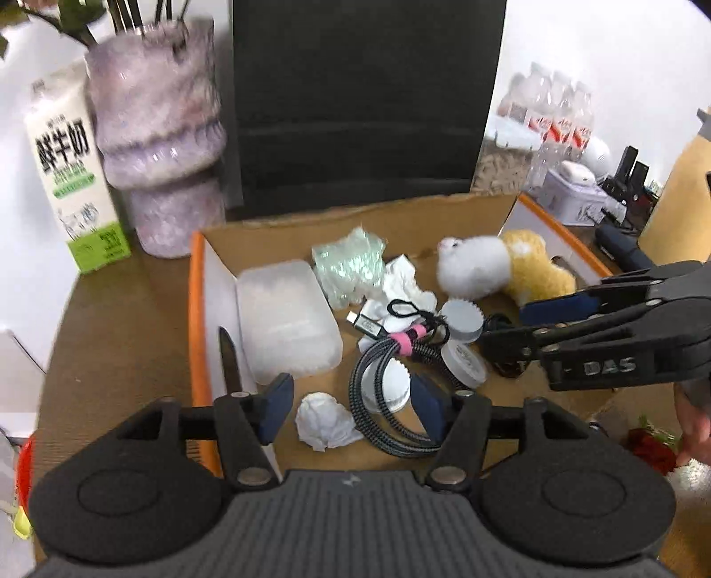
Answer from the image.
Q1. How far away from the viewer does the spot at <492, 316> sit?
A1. Maybe 26.8cm.

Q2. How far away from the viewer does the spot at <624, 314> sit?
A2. Maybe 11.8cm.

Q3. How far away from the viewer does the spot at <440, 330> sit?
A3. Maybe 24.9cm.

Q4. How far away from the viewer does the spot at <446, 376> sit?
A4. Maybe 23.1cm.

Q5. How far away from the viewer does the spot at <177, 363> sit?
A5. Maybe 23.2cm.

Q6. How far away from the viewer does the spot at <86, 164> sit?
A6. Maybe 22.8cm.

